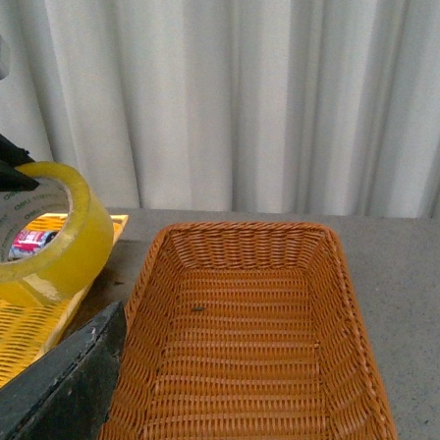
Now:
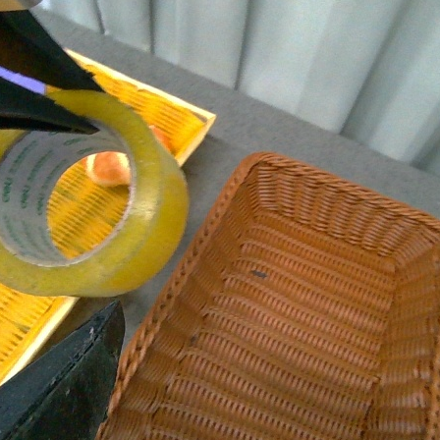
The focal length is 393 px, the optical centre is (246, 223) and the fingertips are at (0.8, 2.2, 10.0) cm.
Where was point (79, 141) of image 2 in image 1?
[25, 205]
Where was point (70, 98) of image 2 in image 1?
[21, 166]
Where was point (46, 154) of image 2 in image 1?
[3, 218]
